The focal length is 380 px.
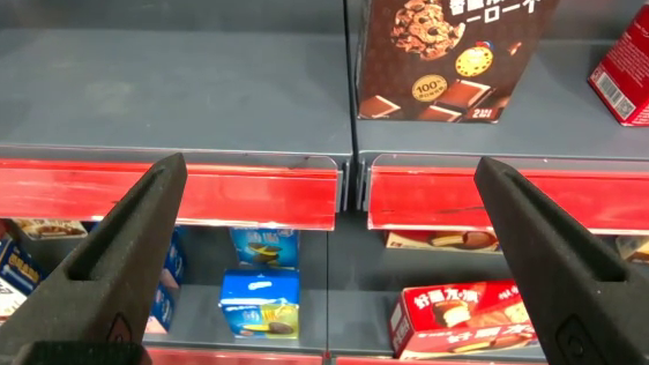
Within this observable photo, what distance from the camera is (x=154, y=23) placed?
30.6 centimetres

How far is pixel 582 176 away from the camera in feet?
0.726

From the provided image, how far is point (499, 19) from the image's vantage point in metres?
0.188

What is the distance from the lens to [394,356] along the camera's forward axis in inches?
20.23

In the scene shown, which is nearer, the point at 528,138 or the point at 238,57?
the point at 528,138

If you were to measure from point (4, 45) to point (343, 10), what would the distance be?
276 millimetres

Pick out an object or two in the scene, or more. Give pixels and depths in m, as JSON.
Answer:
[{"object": "red price strip", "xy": [228, 190], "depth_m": 0.220}]

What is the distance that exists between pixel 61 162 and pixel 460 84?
235 millimetres

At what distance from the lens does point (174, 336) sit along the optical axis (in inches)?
19.35

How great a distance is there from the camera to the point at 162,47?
284 mm

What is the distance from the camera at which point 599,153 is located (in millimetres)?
228

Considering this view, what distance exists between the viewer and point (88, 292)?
0.070 meters

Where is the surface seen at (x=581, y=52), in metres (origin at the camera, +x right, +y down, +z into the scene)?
(0.192, -0.098, 0.291)

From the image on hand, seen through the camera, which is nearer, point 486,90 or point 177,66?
point 486,90

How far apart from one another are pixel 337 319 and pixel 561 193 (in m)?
0.386

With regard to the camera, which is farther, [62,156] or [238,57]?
[238,57]

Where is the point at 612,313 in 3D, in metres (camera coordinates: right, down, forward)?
(0.053, 0.024, 0.073)
